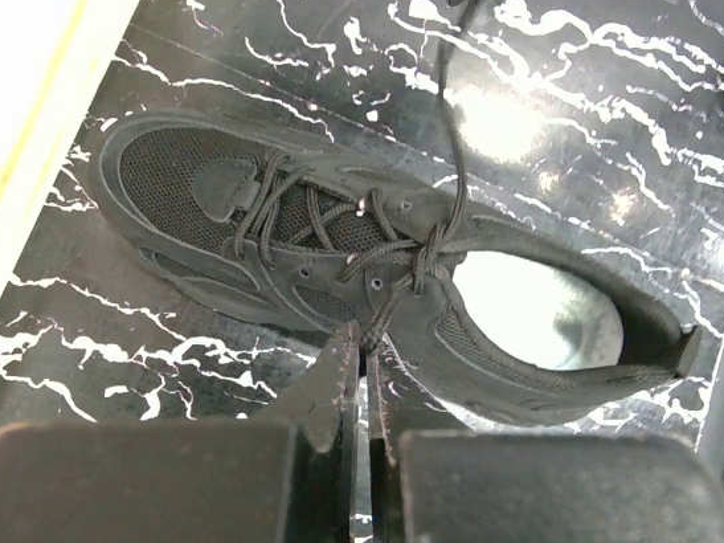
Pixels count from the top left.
distance camera the surface at (665, 352)
Give it in centimeters. I'd say 19.4 centimeters.
distance camera the surface at (614, 277)
Give it in centimeters. I'd say 21.1 centimeters.
distance camera the surface at (142, 170)
Give it in centimeters. I'd say 22.6 centimeters.
distance camera the surface at (245, 265)
Give it in centimeters. I'd say 21.6 centimeters.
distance camera the surface at (313, 412)
Give it in centimeters. I'd say 8.6 centimeters.
distance camera the surface at (534, 401)
Give it in centimeters. I'd say 22.3 centimeters.
Not the pixel distance, the real one: how far is the surface at (532, 156) from the surface at (313, 412)? Give it in centimeters. I'd say 27.7 centimeters.
